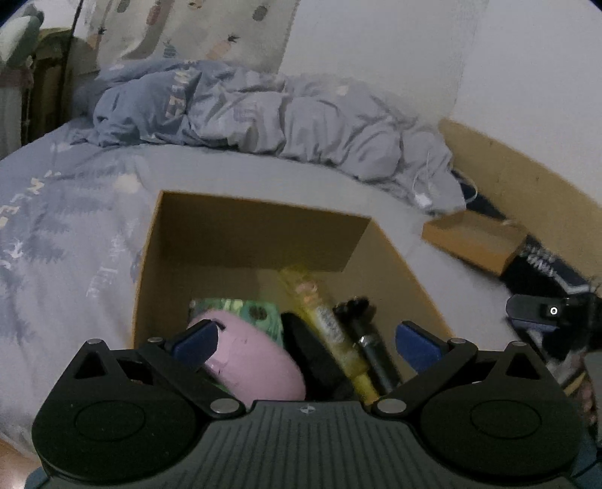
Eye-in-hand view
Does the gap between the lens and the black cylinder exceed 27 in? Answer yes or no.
no
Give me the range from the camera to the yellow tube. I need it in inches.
12.1 in
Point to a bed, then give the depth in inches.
[75, 210], 13.7 in
